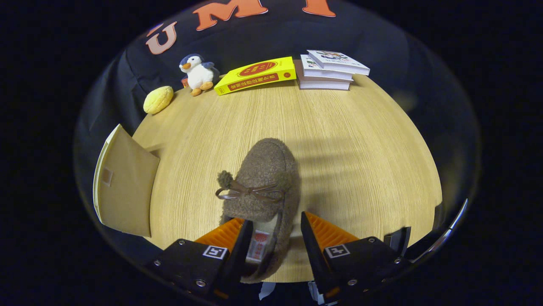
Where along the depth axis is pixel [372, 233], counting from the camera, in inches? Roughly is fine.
6 inches.
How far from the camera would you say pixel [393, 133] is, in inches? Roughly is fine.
9 inches.
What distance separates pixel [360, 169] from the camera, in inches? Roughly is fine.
8 inches.
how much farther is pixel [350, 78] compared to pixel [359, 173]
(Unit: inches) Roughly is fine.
3 inches.
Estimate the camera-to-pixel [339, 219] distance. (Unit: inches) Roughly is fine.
7 inches.
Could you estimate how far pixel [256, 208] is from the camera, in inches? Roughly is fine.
5 inches.
